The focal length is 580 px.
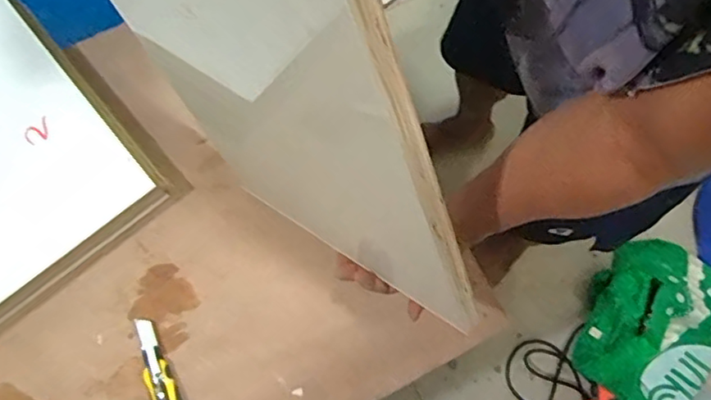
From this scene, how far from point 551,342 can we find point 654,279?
0.245 meters

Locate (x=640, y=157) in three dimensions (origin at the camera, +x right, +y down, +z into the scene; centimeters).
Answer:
(18.3, -2.7, 36.2)

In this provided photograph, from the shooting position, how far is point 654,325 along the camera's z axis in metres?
1.093

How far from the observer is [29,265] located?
687 millimetres

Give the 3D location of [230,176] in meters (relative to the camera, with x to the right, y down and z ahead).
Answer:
(-0.166, -0.030, 0.798)

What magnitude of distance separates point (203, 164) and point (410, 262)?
12.06 inches

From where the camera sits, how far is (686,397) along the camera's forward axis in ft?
3.383

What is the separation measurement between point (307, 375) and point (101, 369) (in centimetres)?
25.3

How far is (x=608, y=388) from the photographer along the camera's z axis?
42.78 inches

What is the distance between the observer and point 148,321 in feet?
2.372

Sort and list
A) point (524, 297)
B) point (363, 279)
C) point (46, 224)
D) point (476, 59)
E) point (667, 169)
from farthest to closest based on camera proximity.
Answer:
point (524, 297)
point (476, 59)
point (46, 224)
point (363, 279)
point (667, 169)

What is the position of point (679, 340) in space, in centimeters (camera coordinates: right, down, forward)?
(62.7, 27.2, 106.8)

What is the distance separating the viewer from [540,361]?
1.164 metres

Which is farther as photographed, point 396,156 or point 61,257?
point 396,156

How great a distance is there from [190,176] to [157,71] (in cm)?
14.2

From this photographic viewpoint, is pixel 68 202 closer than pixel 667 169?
No

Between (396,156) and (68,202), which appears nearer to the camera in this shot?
(68,202)

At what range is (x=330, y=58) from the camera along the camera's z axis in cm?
79.6

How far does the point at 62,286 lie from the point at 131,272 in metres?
0.085

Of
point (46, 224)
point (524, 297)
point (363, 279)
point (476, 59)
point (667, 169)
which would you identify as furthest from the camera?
point (524, 297)

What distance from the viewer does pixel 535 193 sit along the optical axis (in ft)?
1.474

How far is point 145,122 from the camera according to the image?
31.37 inches

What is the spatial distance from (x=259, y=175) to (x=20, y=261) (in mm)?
289
